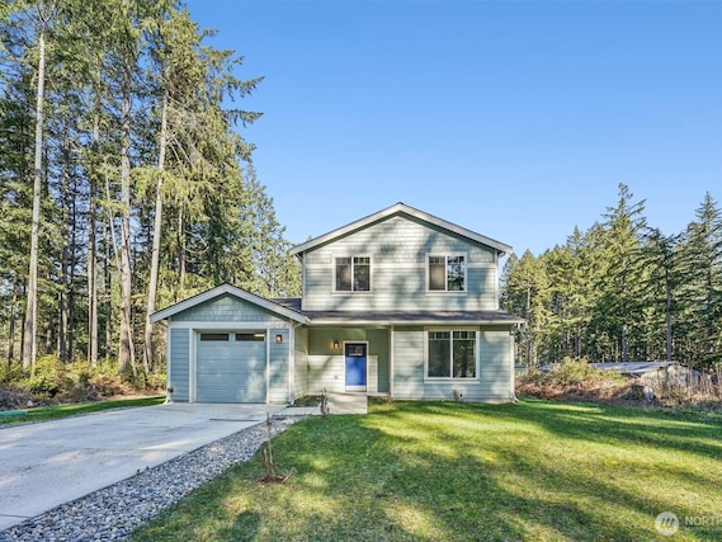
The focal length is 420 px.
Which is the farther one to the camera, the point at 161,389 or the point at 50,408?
the point at 161,389

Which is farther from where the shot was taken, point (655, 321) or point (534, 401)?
point (655, 321)

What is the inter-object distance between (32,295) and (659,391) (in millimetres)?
21149

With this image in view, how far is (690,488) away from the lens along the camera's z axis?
4.54 m

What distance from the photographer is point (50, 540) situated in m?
3.31

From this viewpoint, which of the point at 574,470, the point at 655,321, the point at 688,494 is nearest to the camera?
the point at 688,494

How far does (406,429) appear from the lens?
25.7 ft

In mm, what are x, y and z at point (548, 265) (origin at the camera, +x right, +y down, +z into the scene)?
(19997, -518, 43995)

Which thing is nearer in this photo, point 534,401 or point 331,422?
point 331,422

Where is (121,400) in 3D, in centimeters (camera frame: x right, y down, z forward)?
(-792, 428, 1383)

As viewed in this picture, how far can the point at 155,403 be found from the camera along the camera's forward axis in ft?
42.4

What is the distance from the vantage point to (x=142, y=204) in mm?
21615

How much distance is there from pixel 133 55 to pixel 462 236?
14.9 m

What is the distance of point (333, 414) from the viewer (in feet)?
32.3

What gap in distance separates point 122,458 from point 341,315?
26.5 feet

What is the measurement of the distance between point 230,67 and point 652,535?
68.0ft

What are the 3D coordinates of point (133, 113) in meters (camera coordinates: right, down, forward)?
(-10.27, -7.11, 18.95)

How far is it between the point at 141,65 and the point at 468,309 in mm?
16561

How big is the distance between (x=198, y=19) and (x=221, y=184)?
723 cm

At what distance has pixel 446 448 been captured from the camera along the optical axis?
6.34 m

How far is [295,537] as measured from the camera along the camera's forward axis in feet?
10.9

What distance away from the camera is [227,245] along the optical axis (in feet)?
77.3

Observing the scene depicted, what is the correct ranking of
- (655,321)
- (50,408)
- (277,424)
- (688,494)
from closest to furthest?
(688,494) → (277,424) → (50,408) → (655,321)
